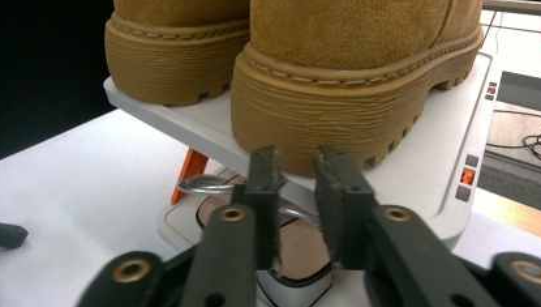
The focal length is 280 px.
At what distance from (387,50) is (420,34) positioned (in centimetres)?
1.8

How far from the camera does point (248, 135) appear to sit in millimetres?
120

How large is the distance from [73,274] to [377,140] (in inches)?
11.98

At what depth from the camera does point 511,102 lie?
1325 mm

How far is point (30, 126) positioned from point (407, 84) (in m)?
1.130

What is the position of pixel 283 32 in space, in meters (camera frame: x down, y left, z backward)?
(-0.048, -0.005, -0.111)

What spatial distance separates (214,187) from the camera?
0.229 m

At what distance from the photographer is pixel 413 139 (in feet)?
0.489

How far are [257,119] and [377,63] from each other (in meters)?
0.053

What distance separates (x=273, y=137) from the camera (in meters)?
0.114

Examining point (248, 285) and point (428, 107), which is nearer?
point (248, 285)

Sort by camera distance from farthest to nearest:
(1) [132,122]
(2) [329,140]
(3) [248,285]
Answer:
(1) [132,122] → (2) [329,140] → (3) [248,285]

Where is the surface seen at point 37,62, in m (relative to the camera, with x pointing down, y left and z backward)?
(-0.277, 0.707, -0.856)

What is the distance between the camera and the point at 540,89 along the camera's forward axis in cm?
124.0

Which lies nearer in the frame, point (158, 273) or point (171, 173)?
point (158, 273)

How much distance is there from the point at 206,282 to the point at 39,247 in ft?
1.113

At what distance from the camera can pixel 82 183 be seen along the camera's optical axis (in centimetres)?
36.6

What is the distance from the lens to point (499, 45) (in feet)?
4.693

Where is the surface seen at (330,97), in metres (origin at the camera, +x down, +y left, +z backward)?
(-0.022, -0.023, -0.110)

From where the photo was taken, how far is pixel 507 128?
161.2 centimetres

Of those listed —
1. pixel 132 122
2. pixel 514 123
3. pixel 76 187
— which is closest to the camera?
pixel 76 187

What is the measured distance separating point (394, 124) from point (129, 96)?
16.0cm

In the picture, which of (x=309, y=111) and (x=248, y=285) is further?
(x=309, y=111)
